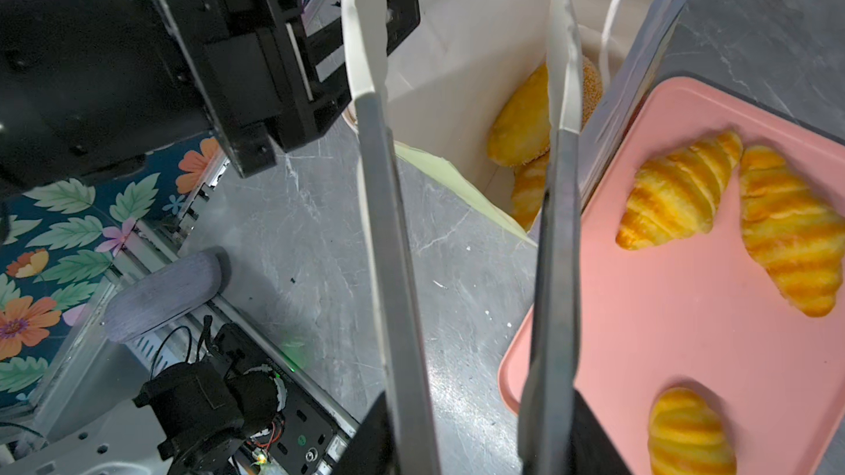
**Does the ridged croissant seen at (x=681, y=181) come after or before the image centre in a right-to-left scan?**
before

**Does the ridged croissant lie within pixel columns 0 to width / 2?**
no

